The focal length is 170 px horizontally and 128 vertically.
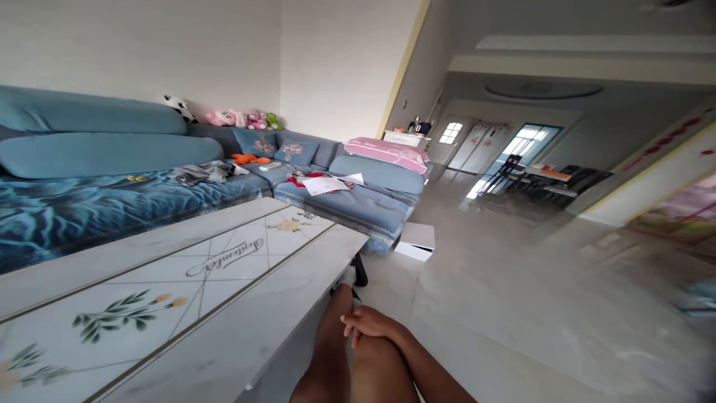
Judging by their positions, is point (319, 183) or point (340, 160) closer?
point (319, 183)

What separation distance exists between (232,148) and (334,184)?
1.10 metres

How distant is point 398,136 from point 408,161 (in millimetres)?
448

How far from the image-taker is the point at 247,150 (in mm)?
1539

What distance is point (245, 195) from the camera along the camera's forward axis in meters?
1.13

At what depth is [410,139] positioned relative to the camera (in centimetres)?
162.3

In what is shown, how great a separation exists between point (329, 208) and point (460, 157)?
20.135ft

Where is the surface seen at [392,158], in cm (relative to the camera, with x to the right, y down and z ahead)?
(35.4, -45.7, 143.5)

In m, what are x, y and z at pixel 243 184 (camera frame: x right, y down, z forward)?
(-0.700, -0.141, 1.151)

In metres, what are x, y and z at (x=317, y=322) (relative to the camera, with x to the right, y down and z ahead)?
(-0.118, 0.597, 0.642)

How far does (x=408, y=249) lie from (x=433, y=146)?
758.8 cm

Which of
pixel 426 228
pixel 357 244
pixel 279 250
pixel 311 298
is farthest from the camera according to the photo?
pixel 426 228

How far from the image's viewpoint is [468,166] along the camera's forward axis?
566.1 cm

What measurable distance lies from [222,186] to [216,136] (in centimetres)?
75.6

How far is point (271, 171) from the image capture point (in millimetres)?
1455

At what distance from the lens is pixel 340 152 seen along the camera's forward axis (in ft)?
5.46

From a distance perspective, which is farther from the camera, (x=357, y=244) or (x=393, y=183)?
(x=393, y=183)

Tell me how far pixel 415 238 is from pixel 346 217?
0.57 m

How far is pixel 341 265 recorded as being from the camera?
542 millimetres

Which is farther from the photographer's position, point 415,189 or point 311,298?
point 415,189

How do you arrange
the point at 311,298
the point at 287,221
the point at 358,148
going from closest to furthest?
the point at 311,298 → the point at 287,221 → the point at 358,148

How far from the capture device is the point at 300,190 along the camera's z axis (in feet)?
4.03

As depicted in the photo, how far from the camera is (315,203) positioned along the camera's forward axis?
1171mm
